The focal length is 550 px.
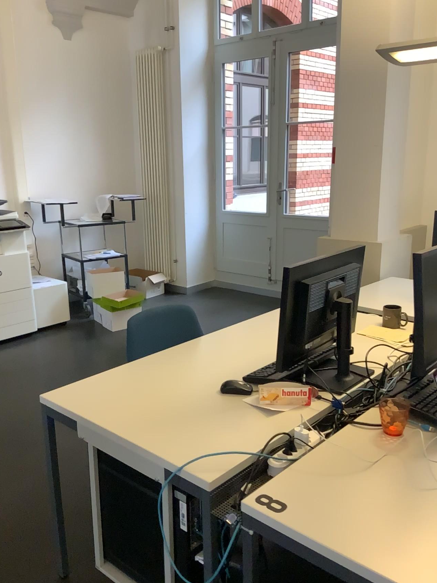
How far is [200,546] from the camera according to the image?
5.03 ft

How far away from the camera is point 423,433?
151 cm

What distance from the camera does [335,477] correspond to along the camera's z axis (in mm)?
1377

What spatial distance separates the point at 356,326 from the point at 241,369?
744 mm

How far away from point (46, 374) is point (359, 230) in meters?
2.42

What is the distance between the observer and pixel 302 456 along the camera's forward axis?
148 cm

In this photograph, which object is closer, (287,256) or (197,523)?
(197,523)

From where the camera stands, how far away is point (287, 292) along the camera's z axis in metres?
1.79

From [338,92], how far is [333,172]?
0.51 metres

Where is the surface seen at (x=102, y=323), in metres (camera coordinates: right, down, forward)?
(-1.05, 0.29, 4.95)

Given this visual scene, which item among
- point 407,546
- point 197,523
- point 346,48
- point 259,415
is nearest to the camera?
point 407,546

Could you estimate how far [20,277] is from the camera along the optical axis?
4.62 m

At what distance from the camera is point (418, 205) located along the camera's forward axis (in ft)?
14.1

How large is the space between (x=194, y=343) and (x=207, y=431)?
779 millimetres

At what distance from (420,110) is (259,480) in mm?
3548

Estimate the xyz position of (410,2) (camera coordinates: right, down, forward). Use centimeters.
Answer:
(117, -175, 332)

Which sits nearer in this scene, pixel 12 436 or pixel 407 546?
pixel 407 546

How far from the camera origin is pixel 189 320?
252cm

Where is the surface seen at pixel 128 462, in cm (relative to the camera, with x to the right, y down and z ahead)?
(-27, 50, 162)

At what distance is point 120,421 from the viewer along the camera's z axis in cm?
169

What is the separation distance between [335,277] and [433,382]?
512 millimetres

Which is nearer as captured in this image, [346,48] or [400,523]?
[400,523]

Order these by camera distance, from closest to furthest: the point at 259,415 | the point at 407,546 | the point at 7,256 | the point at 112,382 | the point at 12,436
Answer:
1. the point at 407,546
2. the point at 259,415
3. the point at 112,382
4. the point at 12,436
5. the point at 7,256
